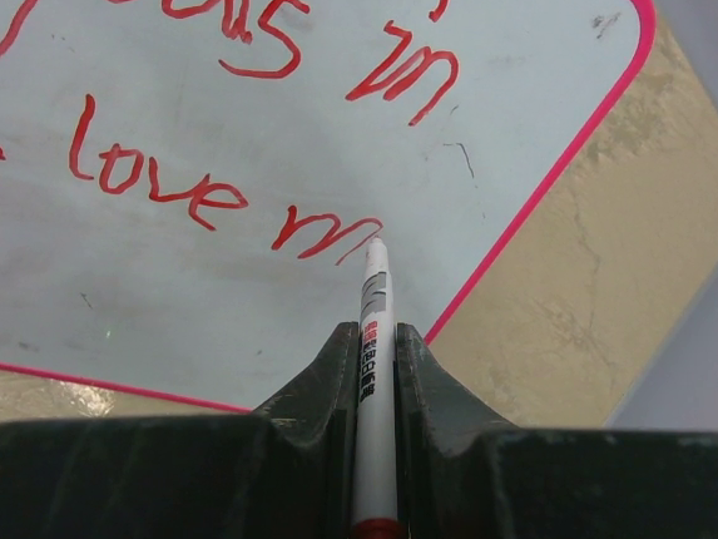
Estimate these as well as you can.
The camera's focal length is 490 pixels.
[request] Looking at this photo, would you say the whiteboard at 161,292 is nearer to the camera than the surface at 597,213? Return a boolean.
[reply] true
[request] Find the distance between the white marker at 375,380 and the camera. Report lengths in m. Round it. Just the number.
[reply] 0.11
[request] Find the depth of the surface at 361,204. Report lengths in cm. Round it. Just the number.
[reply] 24
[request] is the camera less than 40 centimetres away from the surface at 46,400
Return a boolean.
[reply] true
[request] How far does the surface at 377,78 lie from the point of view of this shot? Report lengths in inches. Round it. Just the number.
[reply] 8
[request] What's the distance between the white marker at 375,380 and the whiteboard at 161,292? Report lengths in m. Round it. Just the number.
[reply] 0.18
